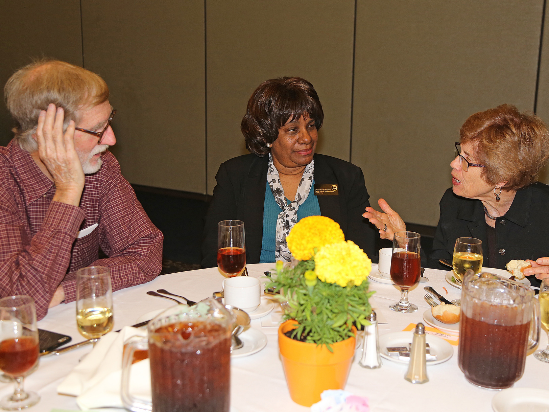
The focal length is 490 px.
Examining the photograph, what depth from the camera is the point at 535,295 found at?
1.64 meters

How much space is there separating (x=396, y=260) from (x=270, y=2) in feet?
15.1

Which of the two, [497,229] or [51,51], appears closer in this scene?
[497,229]

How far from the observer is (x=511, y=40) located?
4254mm

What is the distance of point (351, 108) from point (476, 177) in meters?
3.06

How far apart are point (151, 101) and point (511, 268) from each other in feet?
18.5

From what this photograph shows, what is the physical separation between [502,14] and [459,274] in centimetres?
343

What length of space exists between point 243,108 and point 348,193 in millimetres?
3300

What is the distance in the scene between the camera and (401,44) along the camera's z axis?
15.5ft

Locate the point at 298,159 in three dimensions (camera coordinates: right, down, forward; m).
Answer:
(0.13, -0.25, 2.63)

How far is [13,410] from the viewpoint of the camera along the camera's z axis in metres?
1.00

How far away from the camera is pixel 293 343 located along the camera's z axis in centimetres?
100

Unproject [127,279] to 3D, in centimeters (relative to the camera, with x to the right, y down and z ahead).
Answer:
(-51, 25, 172)

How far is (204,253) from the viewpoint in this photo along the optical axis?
2506 mm

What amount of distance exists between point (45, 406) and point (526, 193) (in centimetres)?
209

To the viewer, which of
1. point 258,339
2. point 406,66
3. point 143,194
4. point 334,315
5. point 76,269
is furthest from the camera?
point 143,194

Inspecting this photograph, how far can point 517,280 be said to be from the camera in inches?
68.3

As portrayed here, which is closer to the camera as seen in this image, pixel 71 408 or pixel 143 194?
pixel 71 408

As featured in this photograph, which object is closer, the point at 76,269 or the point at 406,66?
the point at 76,269

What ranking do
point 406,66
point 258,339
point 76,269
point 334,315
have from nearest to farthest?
1. point 334,315
2. point 258,339
3. point 76,269
4. point 406,66

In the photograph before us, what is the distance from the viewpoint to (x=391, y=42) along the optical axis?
4770 mm

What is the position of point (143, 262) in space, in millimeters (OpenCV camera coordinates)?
(-474, 204, 1806)

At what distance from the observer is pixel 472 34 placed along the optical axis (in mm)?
4397
